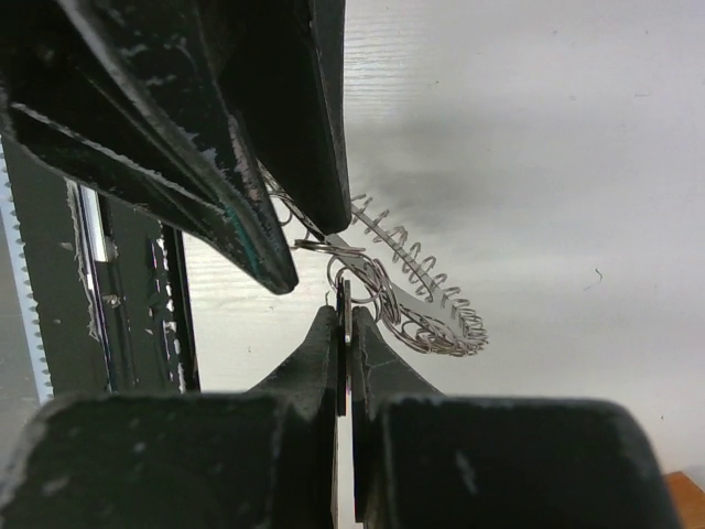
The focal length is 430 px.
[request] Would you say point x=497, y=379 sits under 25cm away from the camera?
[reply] no
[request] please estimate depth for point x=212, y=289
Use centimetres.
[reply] 33.0cm
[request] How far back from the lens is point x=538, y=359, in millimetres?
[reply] 323mm
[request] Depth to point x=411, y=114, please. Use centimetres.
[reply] 29.5cm
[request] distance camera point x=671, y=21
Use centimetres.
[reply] 27.3cm
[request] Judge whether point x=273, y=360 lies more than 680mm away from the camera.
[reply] no
